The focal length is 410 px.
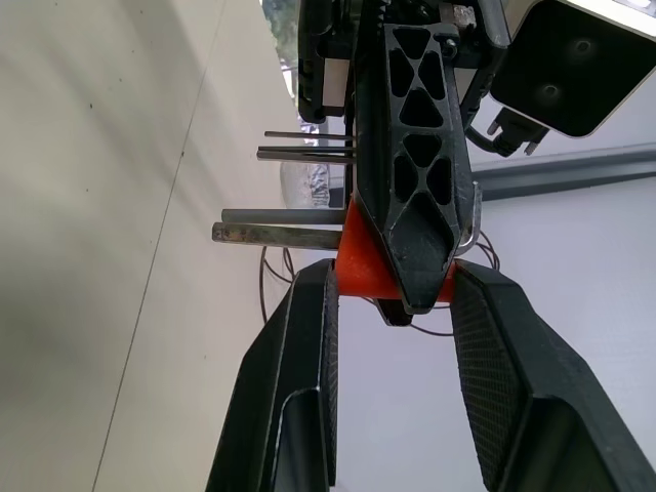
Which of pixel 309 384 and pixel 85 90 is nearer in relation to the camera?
pixel 309 384

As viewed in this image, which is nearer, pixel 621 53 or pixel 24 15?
pixel 621 53

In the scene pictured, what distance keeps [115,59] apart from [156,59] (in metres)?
0.056

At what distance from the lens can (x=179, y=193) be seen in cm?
33.1

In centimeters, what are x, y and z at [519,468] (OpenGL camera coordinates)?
(3.1, -3.5, -6.3)

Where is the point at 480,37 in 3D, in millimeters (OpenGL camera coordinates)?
(46, 62, -118)

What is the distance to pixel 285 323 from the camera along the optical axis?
0.072 meters

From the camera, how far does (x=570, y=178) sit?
84.0cm

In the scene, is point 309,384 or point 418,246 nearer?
point 309,384

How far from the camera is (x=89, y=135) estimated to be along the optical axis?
0.237 metres

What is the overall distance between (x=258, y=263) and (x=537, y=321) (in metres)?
0.450

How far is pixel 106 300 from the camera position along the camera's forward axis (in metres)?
0.237

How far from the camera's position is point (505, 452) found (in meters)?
0.063

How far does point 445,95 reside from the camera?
99mm

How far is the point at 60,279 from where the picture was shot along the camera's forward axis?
0.205 m

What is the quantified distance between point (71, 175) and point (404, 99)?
7.93 inches

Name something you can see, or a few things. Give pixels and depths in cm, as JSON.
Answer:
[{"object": "hex key holder", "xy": [358, 261], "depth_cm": 9.1}]

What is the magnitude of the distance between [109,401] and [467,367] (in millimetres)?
222
